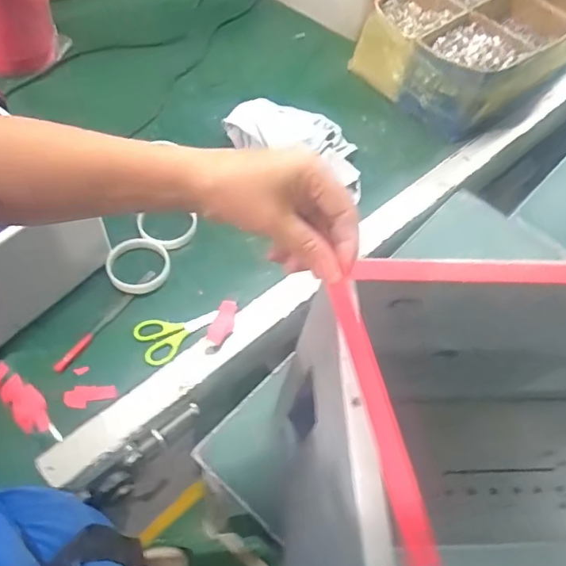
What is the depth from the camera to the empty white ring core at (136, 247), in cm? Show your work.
Edge pixels: (104, 265), (171, 265)
Physical span across the view ≈ 9.1 cm
Span in pixels = 171 - 104 = 67 px
Focal length ≈ 510 px
Distance = focal length × physical span / span in pixels = 510 × 9.1 / 67 = 69.3 cm
